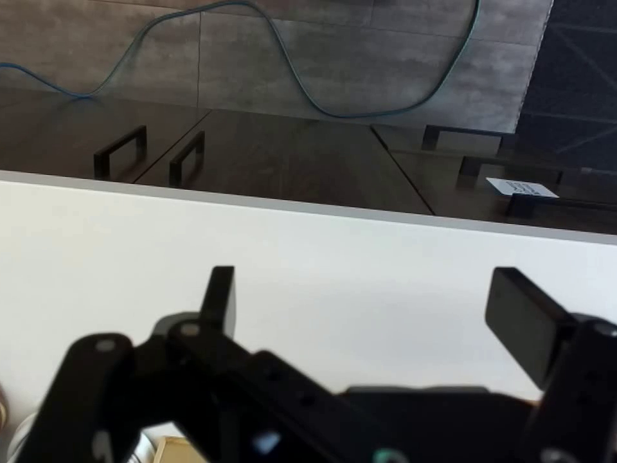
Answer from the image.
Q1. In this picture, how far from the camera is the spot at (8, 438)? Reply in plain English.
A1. The picture puts the spot at (8, 438) at a depth of 69.6 cm.

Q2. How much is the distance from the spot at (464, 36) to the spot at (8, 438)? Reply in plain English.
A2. A string stretched from the spot at (464, 36) to the spot at (8, 438) would measure 173.3 cm.

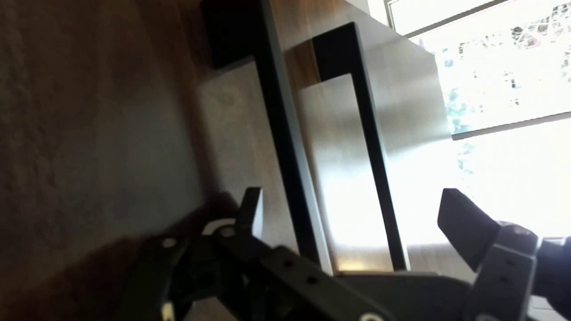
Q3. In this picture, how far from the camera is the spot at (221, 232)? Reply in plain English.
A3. The picture puts the spot at (221, 232) at a depth of 11.3 cm.

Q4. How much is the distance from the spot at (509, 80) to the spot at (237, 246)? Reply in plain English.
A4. A string stretched from the spot at (509, 80) to the spot at (237, 246) would measure 285.5 cm.

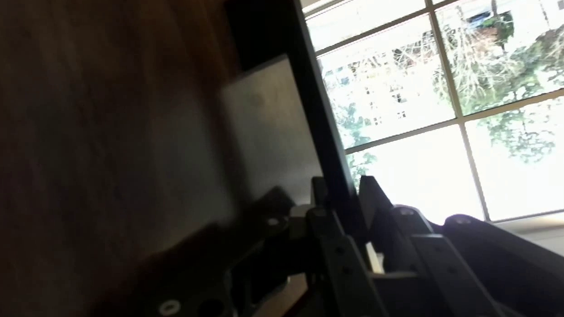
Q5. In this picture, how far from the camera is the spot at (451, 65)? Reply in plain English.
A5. The picture puts the spot at (451, 65) at a depth of 263.2 cm.

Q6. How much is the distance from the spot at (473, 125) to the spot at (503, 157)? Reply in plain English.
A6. A string stretched from the spot at (473, 125) to the spot at (503, 157) would measure 33.6 cm.

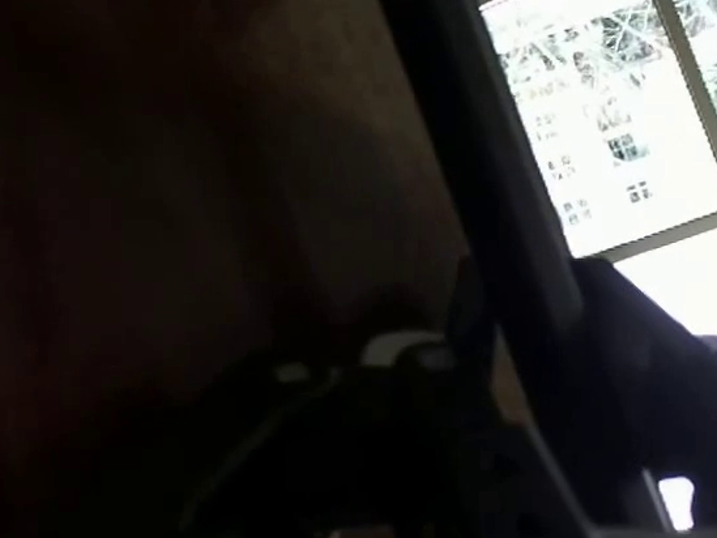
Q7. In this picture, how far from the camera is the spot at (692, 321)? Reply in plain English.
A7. The picture puts the spot at (692, 321) at a depth of 298.8 cm.

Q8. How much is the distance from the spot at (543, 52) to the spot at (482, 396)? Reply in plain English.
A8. A string stretched from the spot at (543, 52) to the spot at (482, 396) would measure 303.5 cm.

